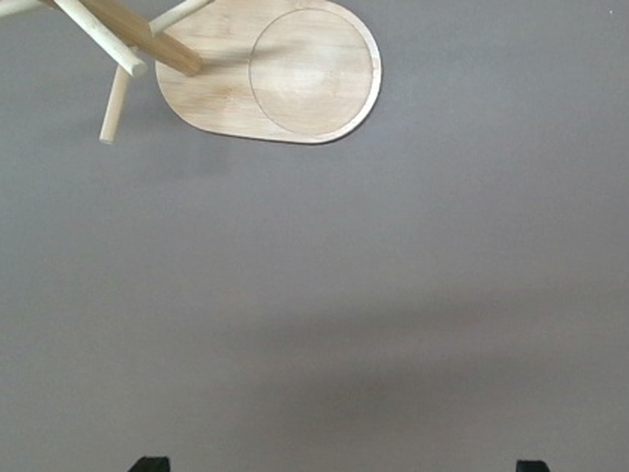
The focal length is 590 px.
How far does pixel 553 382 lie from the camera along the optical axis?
0.579 m

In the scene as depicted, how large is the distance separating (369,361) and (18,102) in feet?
1.449

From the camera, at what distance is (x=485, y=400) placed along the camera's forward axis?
590mm

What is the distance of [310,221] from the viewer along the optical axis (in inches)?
23.51

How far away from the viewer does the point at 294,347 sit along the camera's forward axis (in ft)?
2.008

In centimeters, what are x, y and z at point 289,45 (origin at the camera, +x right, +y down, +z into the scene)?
(-2.3, -18.4, 57.5)

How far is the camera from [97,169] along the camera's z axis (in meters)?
0.621

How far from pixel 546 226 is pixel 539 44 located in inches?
7.02

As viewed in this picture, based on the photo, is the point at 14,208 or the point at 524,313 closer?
the point at 524,313

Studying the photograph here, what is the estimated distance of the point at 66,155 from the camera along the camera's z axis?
2.047 feet

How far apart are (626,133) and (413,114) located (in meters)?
0.212

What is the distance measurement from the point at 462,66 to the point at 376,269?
21.8cm

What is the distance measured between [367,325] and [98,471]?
0.336m

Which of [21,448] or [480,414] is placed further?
[21,448]

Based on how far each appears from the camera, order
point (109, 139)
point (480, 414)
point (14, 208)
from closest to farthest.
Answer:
point (109, 139)
point (480, 414)
point (14, 208)

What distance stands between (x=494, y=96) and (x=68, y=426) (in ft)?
1.853

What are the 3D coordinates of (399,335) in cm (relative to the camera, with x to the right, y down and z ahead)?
(8.8, 10.4, 59.6)

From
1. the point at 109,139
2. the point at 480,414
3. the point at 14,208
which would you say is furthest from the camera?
the point at 14,208

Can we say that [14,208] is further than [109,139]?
Yes

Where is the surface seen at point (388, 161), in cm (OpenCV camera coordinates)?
(7.5, -7.4, 58.0)

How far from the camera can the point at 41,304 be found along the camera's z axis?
64.3 centimetres

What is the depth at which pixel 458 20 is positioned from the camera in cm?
55.8

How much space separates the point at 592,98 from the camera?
0.547 meters
